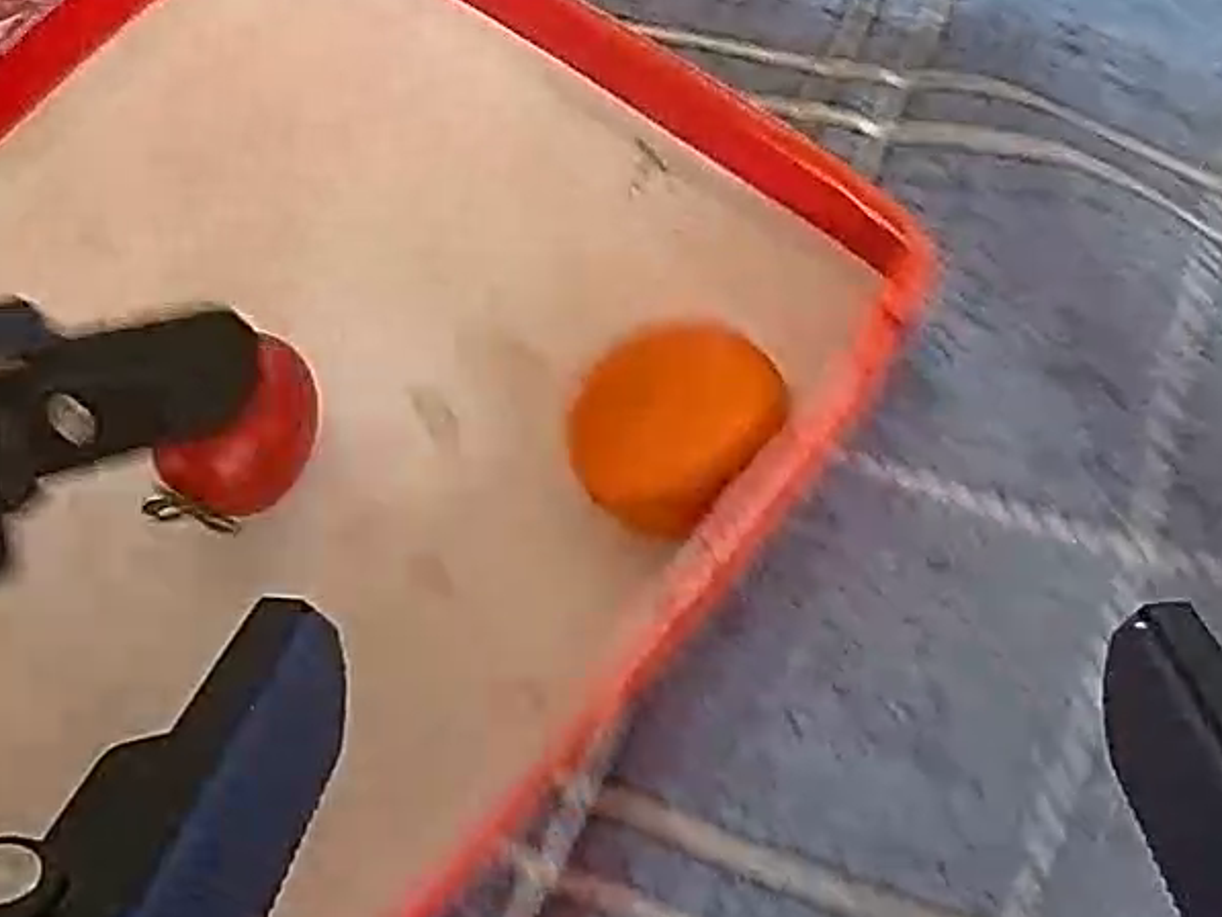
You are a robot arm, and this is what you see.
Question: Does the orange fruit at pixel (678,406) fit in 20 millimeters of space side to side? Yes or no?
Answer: No.

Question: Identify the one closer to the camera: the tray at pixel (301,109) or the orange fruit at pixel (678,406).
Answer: The orange fruit.

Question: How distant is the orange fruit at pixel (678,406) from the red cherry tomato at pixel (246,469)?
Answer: 76 millimeters.

